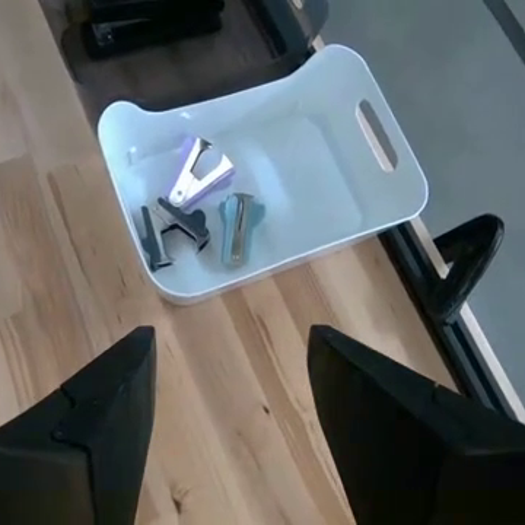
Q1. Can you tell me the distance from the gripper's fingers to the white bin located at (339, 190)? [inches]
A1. The gap is 12.3 inches.

